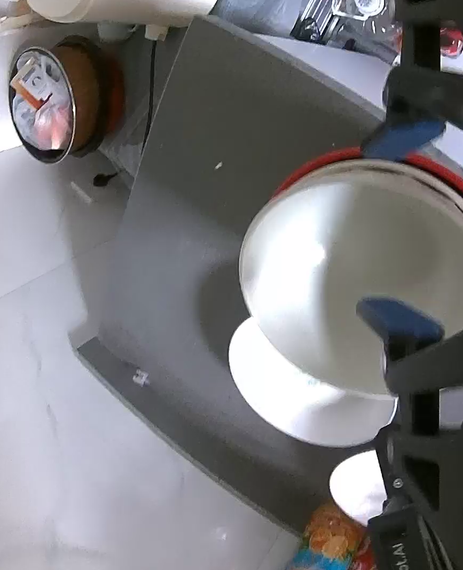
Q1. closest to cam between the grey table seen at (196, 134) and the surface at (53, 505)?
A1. the grey table seen at (196, 134)

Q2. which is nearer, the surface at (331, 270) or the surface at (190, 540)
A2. the surface at (331, 270)

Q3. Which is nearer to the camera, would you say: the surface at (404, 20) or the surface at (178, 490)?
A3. the surface at (404, 20)

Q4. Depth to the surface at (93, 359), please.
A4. 23 inches

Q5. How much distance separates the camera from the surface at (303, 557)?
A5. 17 inches

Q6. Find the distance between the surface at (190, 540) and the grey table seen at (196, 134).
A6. 20 inches

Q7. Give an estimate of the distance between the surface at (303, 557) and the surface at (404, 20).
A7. 22 inches

